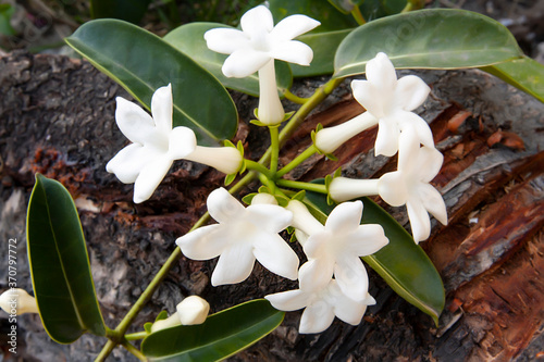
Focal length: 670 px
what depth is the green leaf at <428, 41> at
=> 10.5 inches.
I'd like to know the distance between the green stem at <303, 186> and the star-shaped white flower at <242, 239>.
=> 1.6 inches.
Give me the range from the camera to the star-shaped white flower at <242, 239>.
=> 8.8 inches.
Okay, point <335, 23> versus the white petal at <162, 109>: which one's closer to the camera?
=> The white petal at <162, 109>.
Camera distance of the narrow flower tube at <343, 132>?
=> 9.6 inches.
